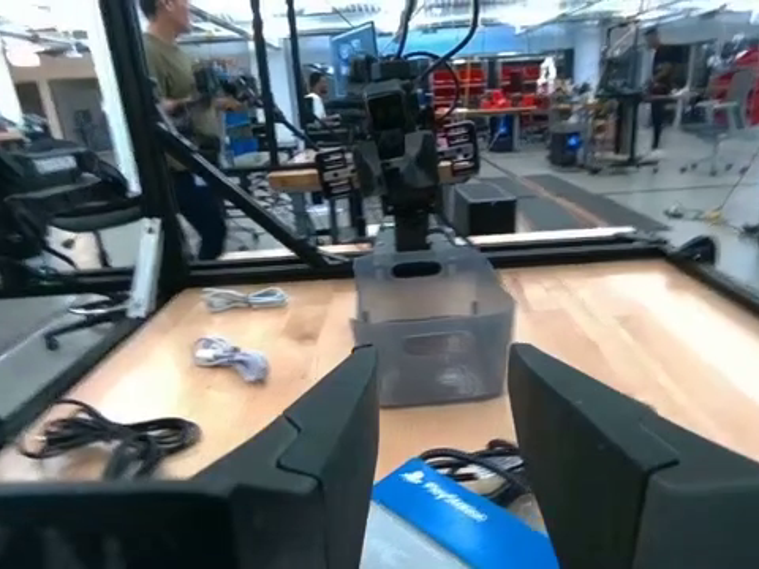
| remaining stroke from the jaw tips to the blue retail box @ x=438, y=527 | 7.2 centimetres |
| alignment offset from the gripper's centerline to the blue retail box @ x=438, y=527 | right 0.4 centimetres, then down 11.7 centimetres |
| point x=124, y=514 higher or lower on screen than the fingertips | lower |
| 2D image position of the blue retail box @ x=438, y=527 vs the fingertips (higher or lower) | lower |
